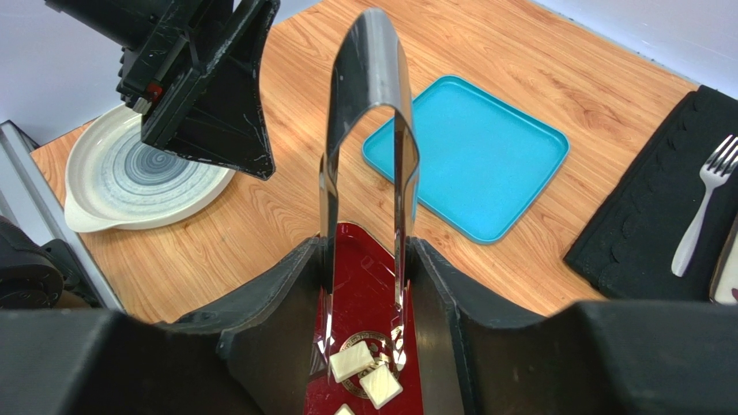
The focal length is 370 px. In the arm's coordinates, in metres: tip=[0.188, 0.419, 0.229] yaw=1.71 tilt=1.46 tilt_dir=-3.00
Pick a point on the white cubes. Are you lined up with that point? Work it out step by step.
White cubes: pixel (349, 363)
Going straight down, the gripper lands at: (365, 351)
Gap right in the picture ≈ -0.013 m
Gap up in the picture ≈ -0.009 m
Picture right, in the arm's axes = (cos(yaw), sin(yaw)) = (cos(1.71), sin(1.71)) = (-0.139, 0.990)
Picture up, in the arm's axes = (-sin(yaw), cos(yaw)) = (-0.990, -0.139)
Move = gap right · picture right + gap up · picture up = -0.013 · (-0.139, 0.990) + (-0.009) · (-0.990, -0.139) = (0.011, -0.012) m
Goal = tip + move = (0.188, 0.419) + (0.011, -0.012) = (0.199, 0.407) m
Distance to move = √(0.011² + (-0.012)²) = 0.016 m
Lined up (within 0.02 m)? 0.016 < 0.02, so yes
